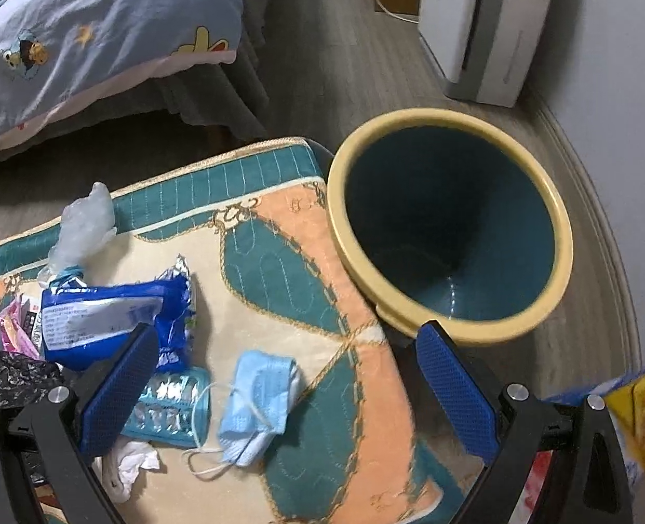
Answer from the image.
Prompt: How much further away from here is the spot at pixel x=38, y=170 than the patterned rug at x=271, y=263?
A: 0.155 m
B: 0.383 m
C: 0.601 m
D: 0.244 m
Response: B

Prompt: How much further away from here is the spot at pixel x=441, y=431 than the blue snack wrapper at x=110, y=320?
A: 0.212 m
B: 0.452 m
Response: A

Prompt: What's the z-distance of the white tissue wad at x=131, y=466 from the camera?
A: 0.192 m
B: 0.412 m
Response: A

Prompt: Camera-to-blue face mask at x=261, y=398 range?
A: 0.206 m
B: 0.140 m
Response: A

Prompt: Give me the range from the camera to the light-blue blister tray at x=168, y=403.
A: 0.342 m
B: 0.213 m
Response: B

